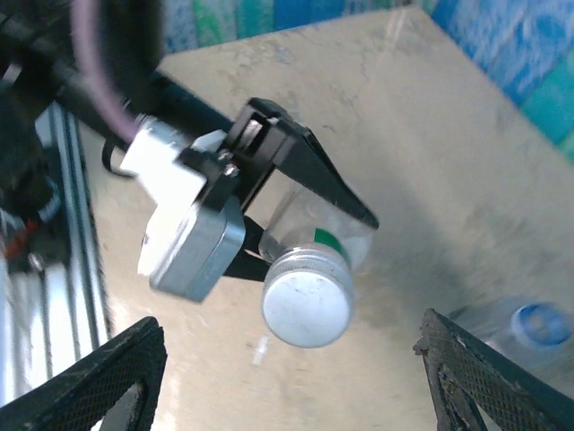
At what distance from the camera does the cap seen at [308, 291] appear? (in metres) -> About 0.14 m from the camera.
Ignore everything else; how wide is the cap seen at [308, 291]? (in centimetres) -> Something like 4 cm.
